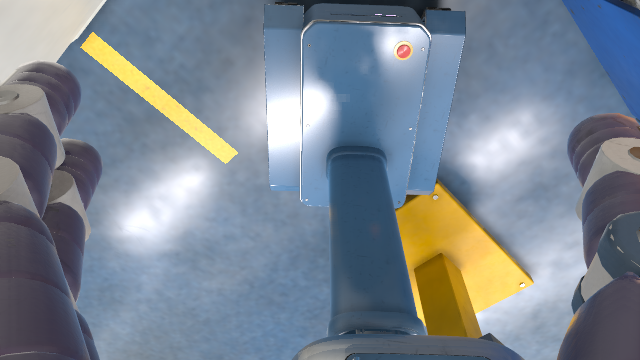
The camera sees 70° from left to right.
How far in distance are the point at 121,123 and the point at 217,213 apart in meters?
0.477

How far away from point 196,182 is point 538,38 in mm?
1235

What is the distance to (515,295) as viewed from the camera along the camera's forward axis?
6.607 ft

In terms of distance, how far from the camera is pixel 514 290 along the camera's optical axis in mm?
1923

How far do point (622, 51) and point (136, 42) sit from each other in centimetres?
131.6

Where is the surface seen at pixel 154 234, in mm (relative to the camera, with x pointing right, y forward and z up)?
(-664, 1829, -219)

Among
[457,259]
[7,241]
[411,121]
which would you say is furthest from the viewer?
[457,259]

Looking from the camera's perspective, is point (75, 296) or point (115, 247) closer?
point (75, 296)

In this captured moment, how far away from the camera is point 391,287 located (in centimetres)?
84.6

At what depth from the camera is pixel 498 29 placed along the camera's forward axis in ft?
4.459

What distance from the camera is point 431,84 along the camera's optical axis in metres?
1.248

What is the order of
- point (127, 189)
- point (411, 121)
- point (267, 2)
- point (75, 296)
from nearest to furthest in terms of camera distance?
point (75, 296) < point (411, 121) < point (267, 2) < point (127, 189)

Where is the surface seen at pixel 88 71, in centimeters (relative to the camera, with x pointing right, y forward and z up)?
(-73.3, 144.4, 34.3)

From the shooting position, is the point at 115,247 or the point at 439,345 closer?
the point at 439,345

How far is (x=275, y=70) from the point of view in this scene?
1.229 m

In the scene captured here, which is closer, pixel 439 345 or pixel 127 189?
pixel 439 345

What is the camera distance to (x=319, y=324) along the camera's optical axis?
7.013ft

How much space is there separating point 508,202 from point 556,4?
718 millimetres

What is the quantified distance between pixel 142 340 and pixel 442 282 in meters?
1.473

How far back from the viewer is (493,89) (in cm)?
146.7

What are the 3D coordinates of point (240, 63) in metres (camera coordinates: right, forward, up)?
(-0.248, 1.425, 0.364)

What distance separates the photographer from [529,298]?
2.024 metres

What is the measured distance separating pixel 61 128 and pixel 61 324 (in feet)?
0.226
